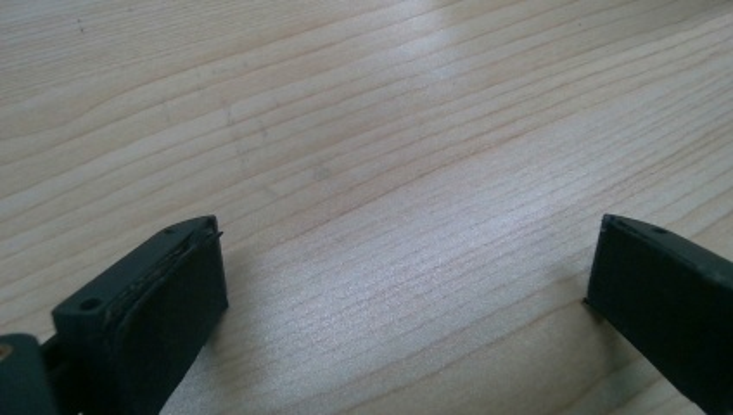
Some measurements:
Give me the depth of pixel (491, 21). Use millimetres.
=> 141
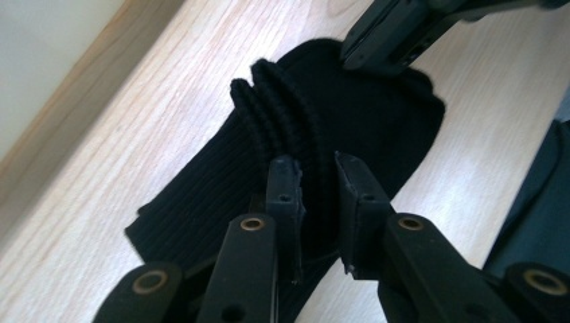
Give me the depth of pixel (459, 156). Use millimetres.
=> 151
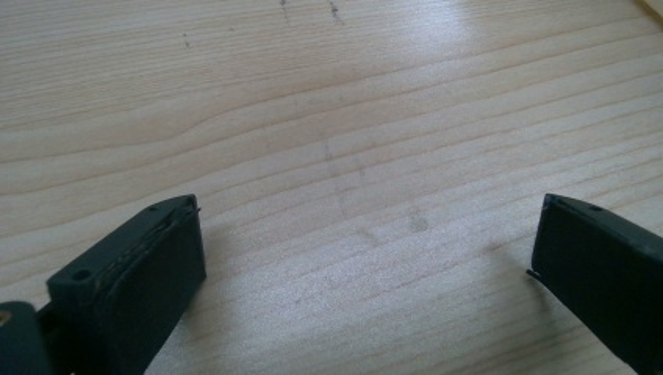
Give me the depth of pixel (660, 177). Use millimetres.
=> 112
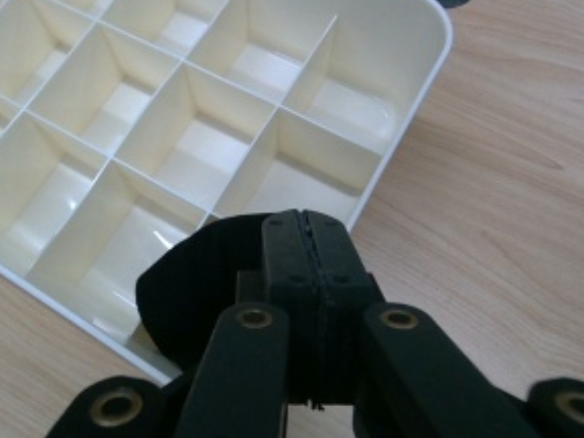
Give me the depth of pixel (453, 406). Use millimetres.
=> 55
